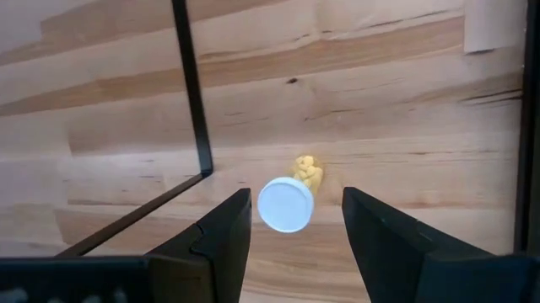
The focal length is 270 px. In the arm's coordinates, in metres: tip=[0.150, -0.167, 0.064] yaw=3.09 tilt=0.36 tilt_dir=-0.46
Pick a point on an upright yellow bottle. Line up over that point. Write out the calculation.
Upright yellow bottle: at (287, 202)
Spot straight below the gripper: (330, 156)
Error right in the image ≈ -0.011 m
Error up in the image ≈ -0.010 m
Image right, in the arm's axes = (cos(yaw), sin(yaw)) = (cos(3.09), sin(3.09)) = (-0.999, 0.052)
Image up, in the arm's axes = (-sin(yaw), cos(yaw)) = (-0.052, -0.999)
Move = error right × image right + error up × image up = -0.011 × (-0.999, 0.052) + (-0.010) × (-0.052, -0.999) = (0.012, 0.009) m
Target = tip + move = (0.150, -0.167) + (0.012, 0.009) = (0.162, -0.158) m
Length of the move = √(0.012² + 0.009²) = 0.015 m
Lined up to begin with (within 0.02 m)? 0.015 < 0.02, so yes
